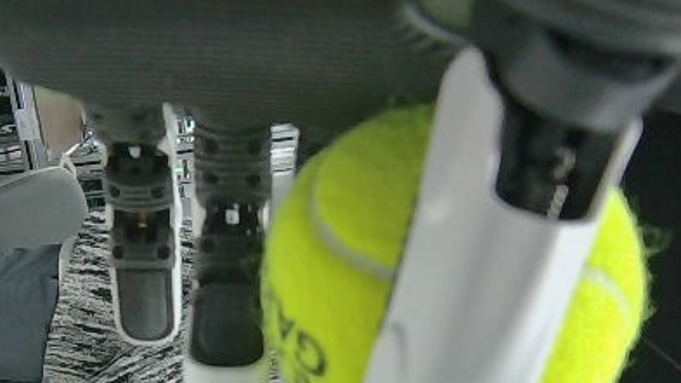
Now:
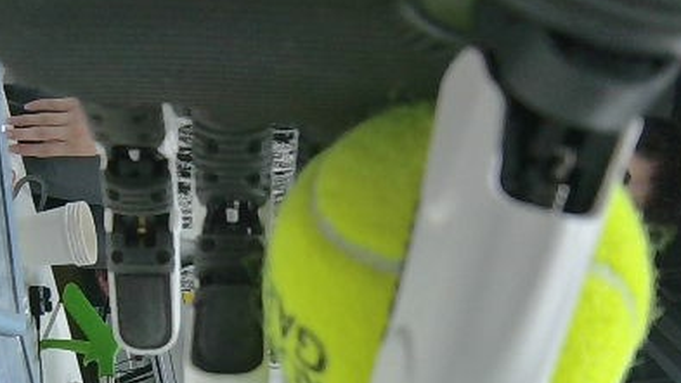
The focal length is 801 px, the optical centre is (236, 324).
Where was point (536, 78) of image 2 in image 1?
on the gripper
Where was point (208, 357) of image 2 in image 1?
moved
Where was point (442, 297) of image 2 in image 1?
moved
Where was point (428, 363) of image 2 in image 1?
moved
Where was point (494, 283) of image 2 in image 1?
moved
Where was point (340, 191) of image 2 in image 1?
moved
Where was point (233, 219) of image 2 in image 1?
moved
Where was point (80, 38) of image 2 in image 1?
on the gripper
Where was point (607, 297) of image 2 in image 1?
moved
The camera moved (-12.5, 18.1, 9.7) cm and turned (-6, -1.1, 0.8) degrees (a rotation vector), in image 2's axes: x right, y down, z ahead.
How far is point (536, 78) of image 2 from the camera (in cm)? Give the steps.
In image 1: it moves with the camera, so can't triangulate
Depth ≈ 7.1 cm
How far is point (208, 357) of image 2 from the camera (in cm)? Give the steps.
In image 1: it moved, so can't triangulate
Depth ≈ 18.6 cm
